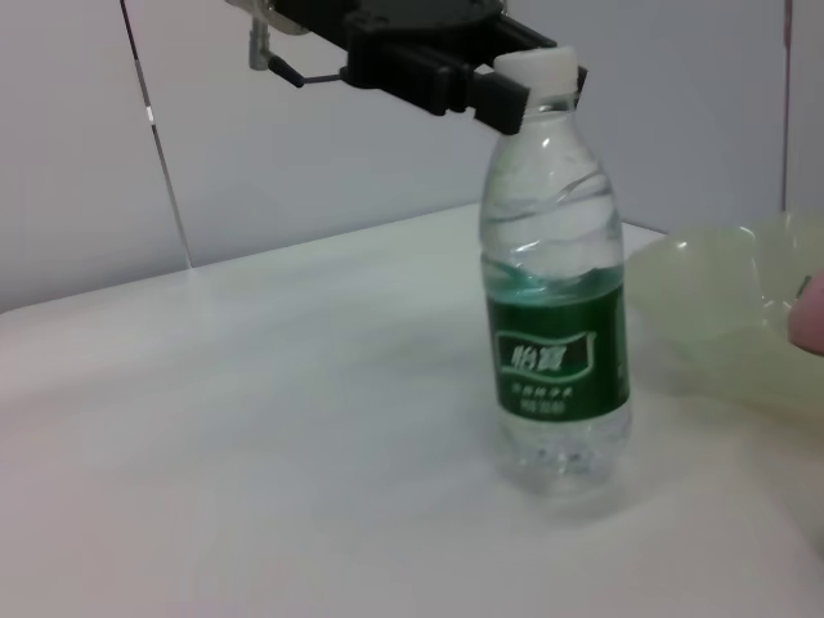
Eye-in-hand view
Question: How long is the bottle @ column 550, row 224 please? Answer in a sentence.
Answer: The longest visible dimension of the bottle @ column 550, row 224 is 204 millimetres.

